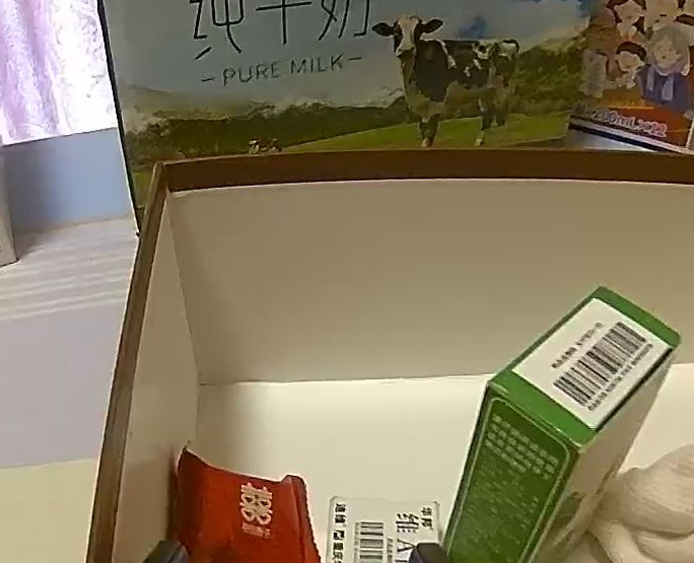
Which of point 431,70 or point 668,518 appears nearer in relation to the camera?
point 668,518

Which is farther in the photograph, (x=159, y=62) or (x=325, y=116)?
(x=325, y=116)

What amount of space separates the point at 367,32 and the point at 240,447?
0.711ft

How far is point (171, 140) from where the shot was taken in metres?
0.378

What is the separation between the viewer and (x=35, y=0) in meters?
1.188

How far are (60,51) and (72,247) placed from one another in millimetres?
1012

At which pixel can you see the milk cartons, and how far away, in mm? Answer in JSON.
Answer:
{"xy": [343, 2], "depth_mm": 362}

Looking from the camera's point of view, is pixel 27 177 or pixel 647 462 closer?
pixel 647 462

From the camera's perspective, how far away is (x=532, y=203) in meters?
0.279

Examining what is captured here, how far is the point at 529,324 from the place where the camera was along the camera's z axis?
0.320 metres

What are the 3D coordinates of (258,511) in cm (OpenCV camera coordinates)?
(-3.0, 7.9, 25.0)

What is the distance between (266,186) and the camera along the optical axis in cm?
26.7

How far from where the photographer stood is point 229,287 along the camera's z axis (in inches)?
11.63

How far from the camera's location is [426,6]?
0.378 metres

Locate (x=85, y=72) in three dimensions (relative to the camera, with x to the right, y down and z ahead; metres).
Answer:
(-0.469, -0.393, 1.297)

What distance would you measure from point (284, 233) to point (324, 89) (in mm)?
138

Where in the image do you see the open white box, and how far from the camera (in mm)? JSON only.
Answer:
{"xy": [525, 258], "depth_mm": 295}

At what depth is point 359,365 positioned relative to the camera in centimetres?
32.9

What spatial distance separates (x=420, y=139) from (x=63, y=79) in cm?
107.5
